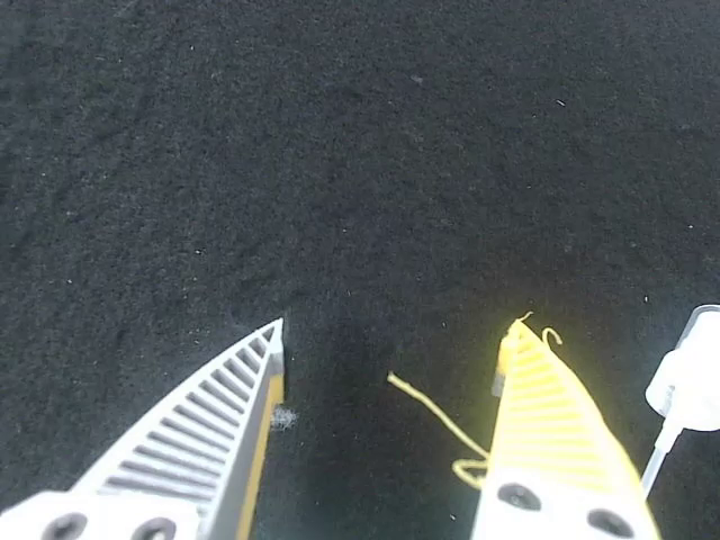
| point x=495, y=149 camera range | 8.4 in |
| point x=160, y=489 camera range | 3.0 in |
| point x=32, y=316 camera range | 6.4 in |
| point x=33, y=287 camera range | 6.5 in |
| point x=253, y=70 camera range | 8.4 in |
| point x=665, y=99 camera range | 9.4 in |
